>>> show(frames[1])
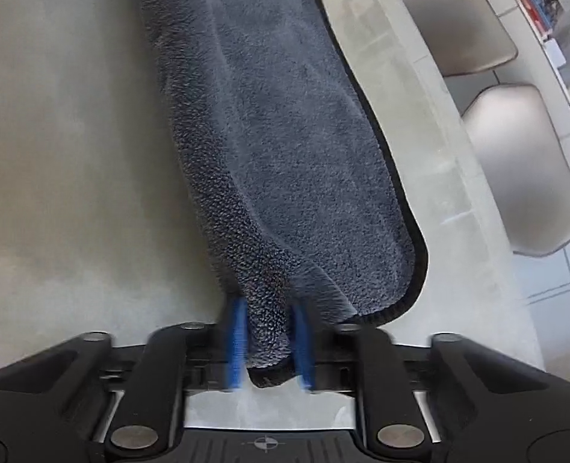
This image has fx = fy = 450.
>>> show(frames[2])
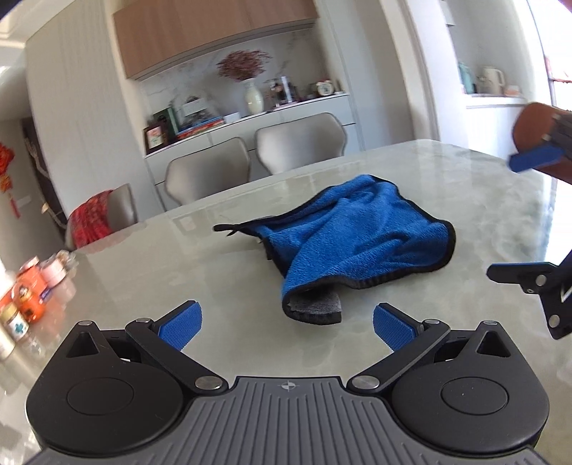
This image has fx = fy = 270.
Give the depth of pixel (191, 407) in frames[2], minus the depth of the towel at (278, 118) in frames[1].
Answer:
-169 mm
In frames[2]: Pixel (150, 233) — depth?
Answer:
approximately 658 mm
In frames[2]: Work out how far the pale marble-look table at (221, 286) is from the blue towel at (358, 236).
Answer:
approximately 188 mm
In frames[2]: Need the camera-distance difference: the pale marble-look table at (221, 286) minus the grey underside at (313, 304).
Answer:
approximately 119 mm
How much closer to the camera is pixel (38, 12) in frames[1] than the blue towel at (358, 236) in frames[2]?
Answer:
180 mm
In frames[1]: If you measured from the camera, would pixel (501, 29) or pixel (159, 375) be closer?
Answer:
pixel (159, 375)
